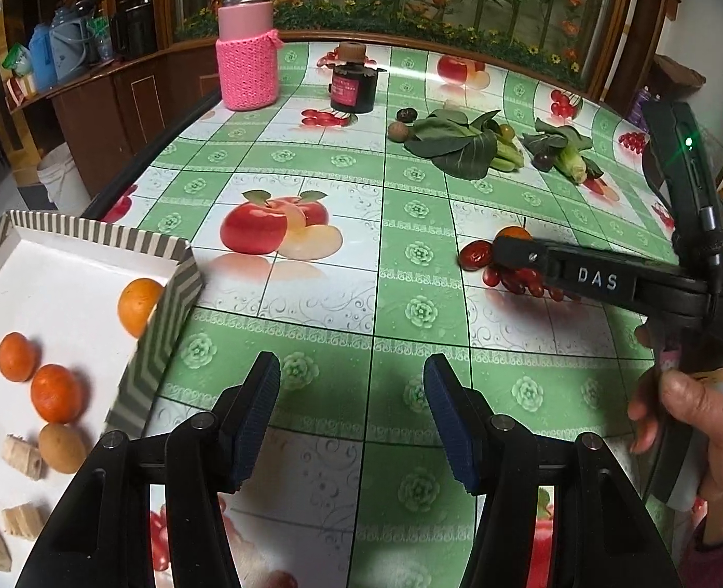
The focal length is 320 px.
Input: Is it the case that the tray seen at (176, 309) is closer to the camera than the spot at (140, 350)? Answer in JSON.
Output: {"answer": false}
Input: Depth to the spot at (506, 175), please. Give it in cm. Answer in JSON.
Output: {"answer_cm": 30.7}
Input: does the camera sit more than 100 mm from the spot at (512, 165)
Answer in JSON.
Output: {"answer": true}
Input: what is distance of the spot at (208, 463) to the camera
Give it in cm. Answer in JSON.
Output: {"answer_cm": 6.5}
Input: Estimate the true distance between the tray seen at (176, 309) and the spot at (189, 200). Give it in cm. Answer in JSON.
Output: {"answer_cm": 12.9}
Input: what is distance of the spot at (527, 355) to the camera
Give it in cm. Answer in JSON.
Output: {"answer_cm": 18.2}
